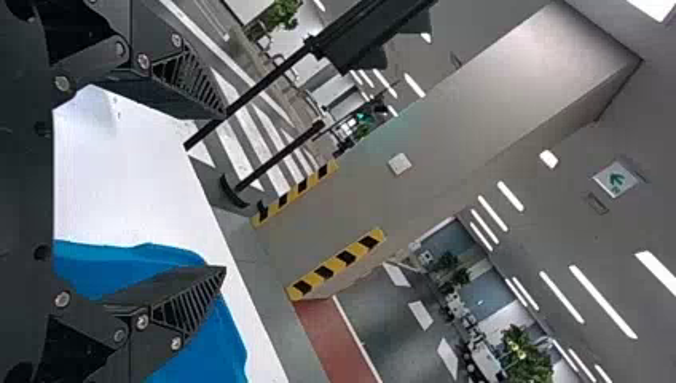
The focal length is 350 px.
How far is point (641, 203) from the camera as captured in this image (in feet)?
9.772

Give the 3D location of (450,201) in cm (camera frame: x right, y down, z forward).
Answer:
(77.4, 8.6, 250.4)

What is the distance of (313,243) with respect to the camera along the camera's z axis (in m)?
2.456

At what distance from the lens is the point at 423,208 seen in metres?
2.275

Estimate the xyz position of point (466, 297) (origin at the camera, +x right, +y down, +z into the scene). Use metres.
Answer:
(3.673, 3.218, 10.312)

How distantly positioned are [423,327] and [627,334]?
3161mm

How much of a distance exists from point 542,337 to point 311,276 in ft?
32.965

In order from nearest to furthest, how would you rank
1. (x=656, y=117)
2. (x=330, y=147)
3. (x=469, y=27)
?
(x=656, y=117)
(x=469, y=27)
(x=330, y=147)

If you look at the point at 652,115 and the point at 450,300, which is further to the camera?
the point at 450,300

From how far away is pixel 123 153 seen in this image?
49.1 centimetres

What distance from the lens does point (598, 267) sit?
4735mm

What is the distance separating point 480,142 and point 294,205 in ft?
4.511

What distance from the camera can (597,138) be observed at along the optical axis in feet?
9.561

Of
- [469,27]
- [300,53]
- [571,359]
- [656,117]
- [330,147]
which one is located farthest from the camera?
[571,359]

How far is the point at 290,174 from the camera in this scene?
190.17 inches

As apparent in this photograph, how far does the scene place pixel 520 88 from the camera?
88.88 inches

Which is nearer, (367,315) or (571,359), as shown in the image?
(367,315)

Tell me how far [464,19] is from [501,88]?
180.4 cm

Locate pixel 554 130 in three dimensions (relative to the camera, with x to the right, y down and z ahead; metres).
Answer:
(1.460, -0.416, 2.384)

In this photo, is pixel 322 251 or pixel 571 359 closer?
pixel 322 251

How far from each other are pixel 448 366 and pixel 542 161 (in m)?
4.153

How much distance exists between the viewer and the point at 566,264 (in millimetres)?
5825

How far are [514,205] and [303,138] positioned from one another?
5.029 metres
